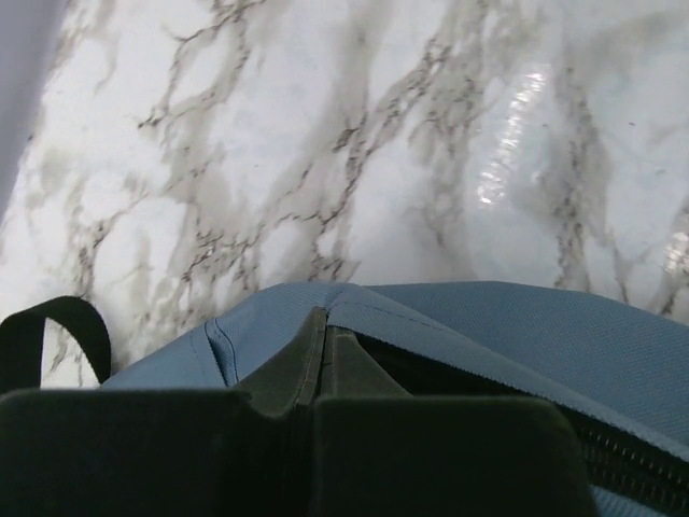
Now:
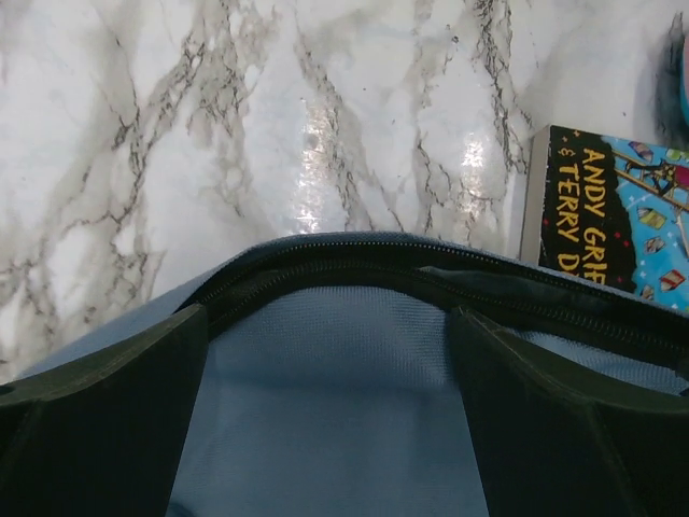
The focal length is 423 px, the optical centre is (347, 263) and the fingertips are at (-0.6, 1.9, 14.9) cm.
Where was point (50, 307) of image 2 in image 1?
[254, 286]
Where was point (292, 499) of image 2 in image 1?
out of view
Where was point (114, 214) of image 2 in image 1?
[322, 215]
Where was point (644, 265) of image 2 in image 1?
out of view
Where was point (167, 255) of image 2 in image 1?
[360, 266]
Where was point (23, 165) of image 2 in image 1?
[258, 153]
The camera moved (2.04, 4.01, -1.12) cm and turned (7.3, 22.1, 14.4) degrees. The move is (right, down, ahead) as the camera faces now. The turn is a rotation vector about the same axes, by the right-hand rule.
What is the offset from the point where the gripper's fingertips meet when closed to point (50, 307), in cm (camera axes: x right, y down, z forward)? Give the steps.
In image 1: (254, 286)
Lens distortion: small
Corrected for the turn = (254, 286) rotated by (-7.3, -22.1, -14.4) degrees = (73, 401)
Parallax in y = 401 - 307 = 94 px
Pixels from centre = 401 - 263 = 138 px
Depth = (focal length * move down - pixels from centre * move ahead) / parallax = (423 * 4.01 - 138 * (-1.12)) / 94 = (1696.23 - (-154.56)) / 94 = 1850.79 / 94 = 19.7 cm
Right of the camera: about -14.0 cm
Down from the camera: about 2.1 cm
Offset = (right, down, depth) - fingertips = (-14.0, 2.1, 19.7) - (-0.6, 1.9, 14.9) = (-13.4, 0.2, 4.8) cm
Would the fingertips close on that exact spot? no
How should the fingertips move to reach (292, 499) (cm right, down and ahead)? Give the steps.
In image 1: out of view, so can't triangulate
Depth by eye: about 18.0 cm
Right of the camera = (x - centre x) * depth / focal length = (292 - 347) * 18.0 / 423 = -2.3 cm
Down from the camera = (y - centre y) * depth / focal length = (499 - 263) * 18.0 / 423 = 10.0 cm
Offset = (right, down, depth) - fingertips = (-2.3, 10.0, 18.0) - (-0.6, 1.9, 14.9) = (-1.7, 8.1, 3.1) cm
Would the fingertips close on that exact spot? no
